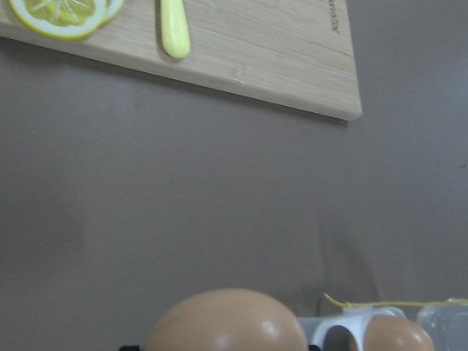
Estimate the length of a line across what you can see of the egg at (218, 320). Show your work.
Actual span ≈ 5.1 cm
Edges: (159, 320), (297, 320)
Apparent span = 297 - 159 = 138 px
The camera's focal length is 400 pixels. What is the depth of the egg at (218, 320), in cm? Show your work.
Distance = focal length · actual span / apparent span = 400 · 5.1 / 138 = 14.8 cm
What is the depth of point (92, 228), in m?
0.25
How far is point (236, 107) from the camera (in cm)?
33.4
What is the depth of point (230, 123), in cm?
32.6
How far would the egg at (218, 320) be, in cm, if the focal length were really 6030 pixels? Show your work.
Distance = focal length · actual span / apparent span = 6030 · 5.1 / 138 = 222.8 cm
